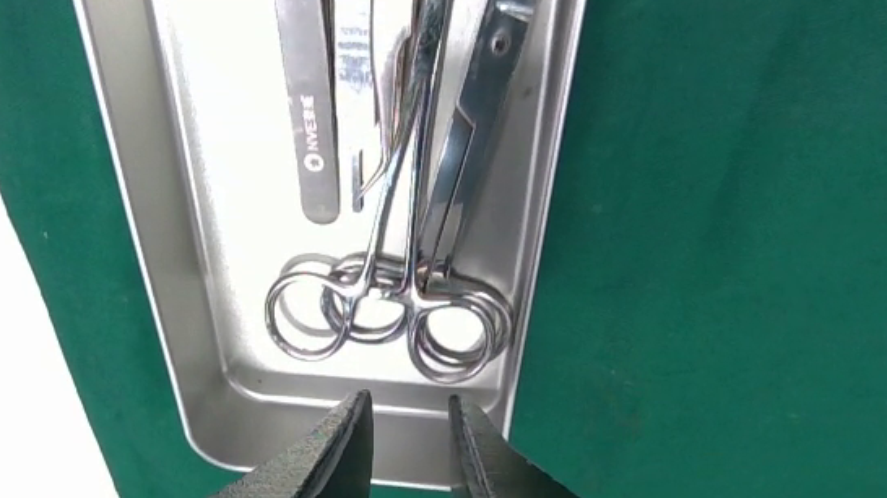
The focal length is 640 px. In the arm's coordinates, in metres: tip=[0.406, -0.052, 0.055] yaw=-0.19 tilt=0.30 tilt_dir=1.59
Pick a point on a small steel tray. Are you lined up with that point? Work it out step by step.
Small steel tray: at (174, 10)
Where the gripper would land: (425, 320)
Gap right in the image ≈ -0.054 m
Gap up in the image ≈ 0.078 m
Image right, in the arm's axes = (cos(yaw), sin(yaw)) = (cos(-0.19), sin(-0.19)) = (0.982, -0.189)
Image up, in the arm's axes = (-sin(yaw), cos(yaw)) = (0.189, 0.982)
Move = gap right × image right + gap up × image up = -0.054 × (0.982, -0.189) + 0.078 × (0.189, 0.982) = (-0.038, 0.087) m
New position = tip + move = (0.406, -0.052) + (-0.038, 0.087) = (0.368, 0.035) m
Distance to move = √((-0.038)² + 0.087²) = 0.095 m
Lined up (within 0.02 m)? 0.095 ≥ 0.02, so no
